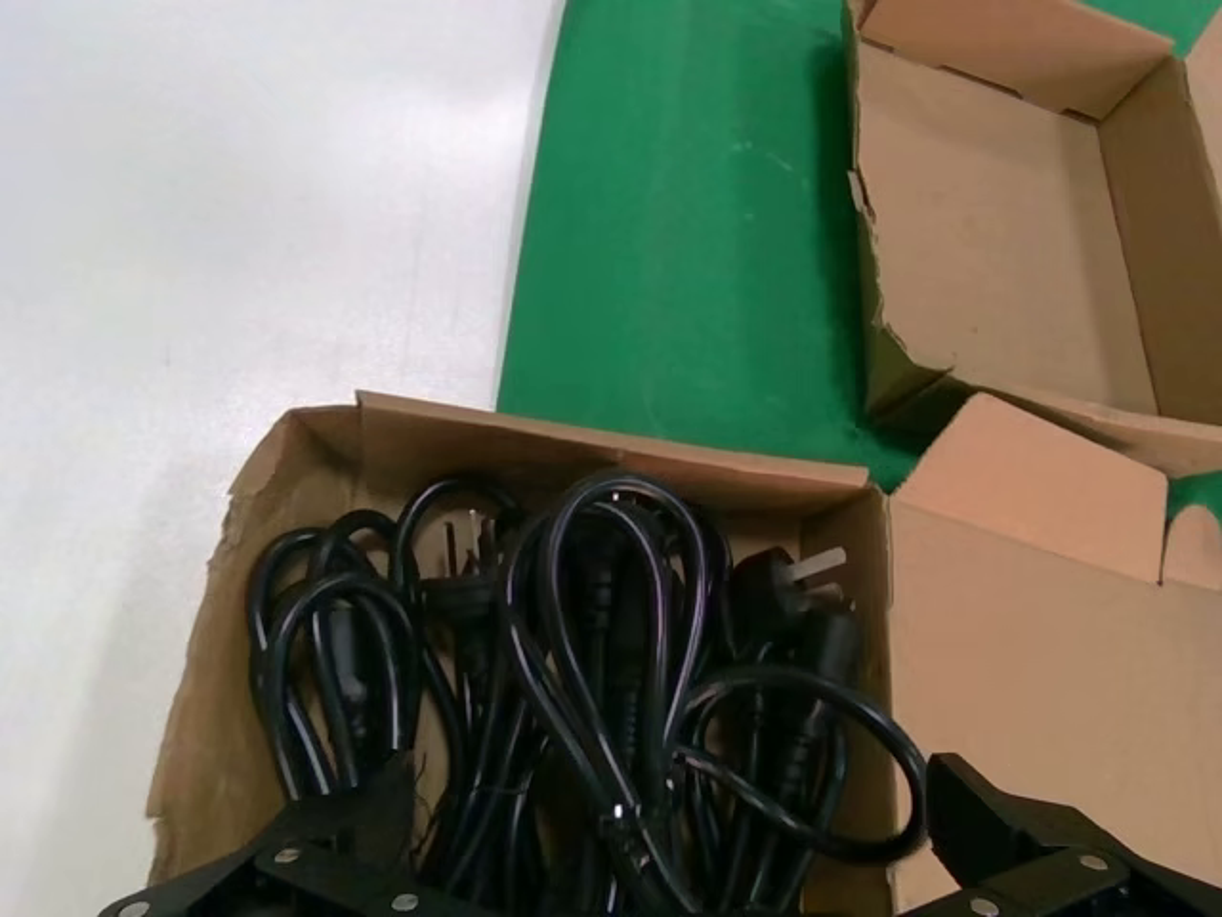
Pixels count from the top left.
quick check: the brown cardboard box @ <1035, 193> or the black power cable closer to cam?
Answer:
The black power cable.
